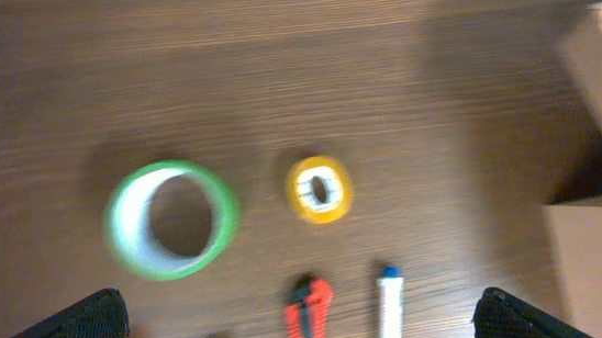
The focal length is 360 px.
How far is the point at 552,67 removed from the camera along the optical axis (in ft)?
1.13

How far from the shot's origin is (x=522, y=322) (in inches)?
2.91

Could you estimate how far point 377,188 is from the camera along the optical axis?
328 mm

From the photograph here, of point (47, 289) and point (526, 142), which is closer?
point (47, 289)

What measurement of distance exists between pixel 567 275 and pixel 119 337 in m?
0.38

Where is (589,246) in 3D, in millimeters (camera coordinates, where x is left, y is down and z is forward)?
(-239, 64, 287)

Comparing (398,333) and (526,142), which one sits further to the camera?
(526,142)

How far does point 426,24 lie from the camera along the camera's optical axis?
1.129 feet

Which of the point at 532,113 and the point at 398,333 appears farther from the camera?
the point at 532,113

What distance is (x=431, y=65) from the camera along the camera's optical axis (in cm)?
34.1

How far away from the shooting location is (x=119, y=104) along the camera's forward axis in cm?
33.0

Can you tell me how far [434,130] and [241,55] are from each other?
7.65 inches

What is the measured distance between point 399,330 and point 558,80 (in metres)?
0.28

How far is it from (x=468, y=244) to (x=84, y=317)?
1.060 ft

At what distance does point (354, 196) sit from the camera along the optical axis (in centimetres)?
32.7

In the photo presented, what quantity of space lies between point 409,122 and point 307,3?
14.9cm

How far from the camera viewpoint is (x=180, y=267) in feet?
0.91

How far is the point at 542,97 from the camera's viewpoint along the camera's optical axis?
34.1 cm

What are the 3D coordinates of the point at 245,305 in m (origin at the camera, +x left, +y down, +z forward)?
(0.050, 0.122, 0.316)

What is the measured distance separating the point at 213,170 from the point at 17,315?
8.42 inches

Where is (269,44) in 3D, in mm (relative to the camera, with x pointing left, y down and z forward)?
(29, -117, 338)
